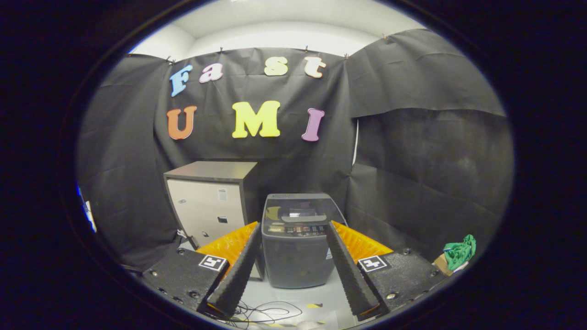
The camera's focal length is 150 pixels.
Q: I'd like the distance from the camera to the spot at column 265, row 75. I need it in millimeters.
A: approx. 916 millimeters
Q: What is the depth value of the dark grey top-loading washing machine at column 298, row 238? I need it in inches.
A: approx. 20.4 inches
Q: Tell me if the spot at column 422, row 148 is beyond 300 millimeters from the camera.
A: yes
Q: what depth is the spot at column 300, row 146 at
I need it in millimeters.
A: approx. 1118 millimeters
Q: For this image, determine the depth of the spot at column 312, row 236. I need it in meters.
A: approx. 0.523 meters
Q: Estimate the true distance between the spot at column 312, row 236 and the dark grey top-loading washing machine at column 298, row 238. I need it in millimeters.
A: approx. 55 millimeters
